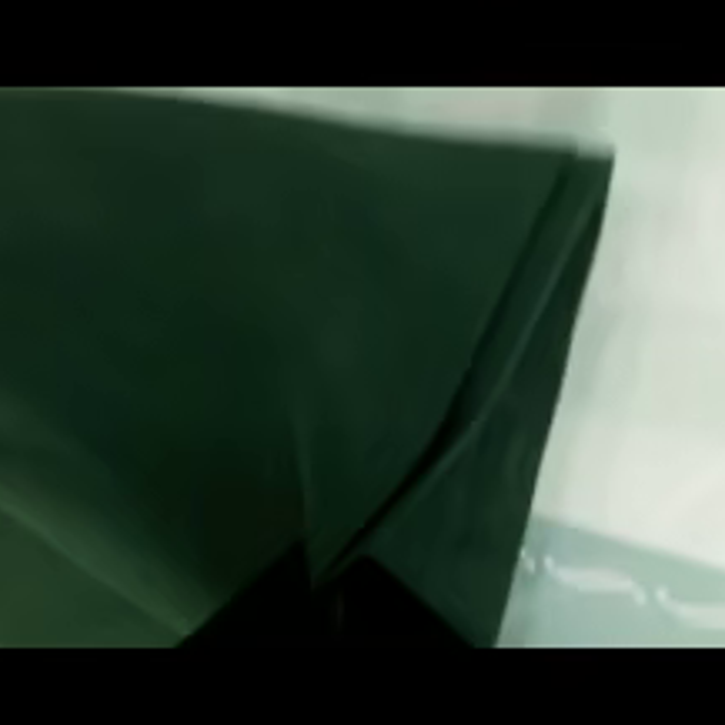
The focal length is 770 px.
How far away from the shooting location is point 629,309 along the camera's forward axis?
0.769ft

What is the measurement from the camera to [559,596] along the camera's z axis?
279 mm

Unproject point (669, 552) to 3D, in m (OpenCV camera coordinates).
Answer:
(0.100, 0.062, 0.254)

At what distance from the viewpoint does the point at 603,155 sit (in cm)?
22.4

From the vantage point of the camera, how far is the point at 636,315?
0.234 m

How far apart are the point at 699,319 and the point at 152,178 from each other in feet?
0.592

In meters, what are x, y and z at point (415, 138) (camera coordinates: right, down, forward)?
(0.016, -0.069, 0.243)

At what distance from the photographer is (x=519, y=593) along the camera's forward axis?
28.6 cm

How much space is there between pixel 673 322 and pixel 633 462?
48 millimetres

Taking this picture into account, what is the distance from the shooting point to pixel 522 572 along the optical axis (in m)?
0.283

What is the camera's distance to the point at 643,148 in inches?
8.65

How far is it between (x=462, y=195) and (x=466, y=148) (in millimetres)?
14

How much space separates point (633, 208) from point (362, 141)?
8.5 centimetres

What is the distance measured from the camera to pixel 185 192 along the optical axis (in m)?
0.262

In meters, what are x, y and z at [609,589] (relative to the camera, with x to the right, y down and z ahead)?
(0.086, 0.079, 0.269)

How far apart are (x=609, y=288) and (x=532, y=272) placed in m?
0.023

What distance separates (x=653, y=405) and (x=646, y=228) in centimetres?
5.4

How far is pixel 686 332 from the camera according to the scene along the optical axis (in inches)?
9.03
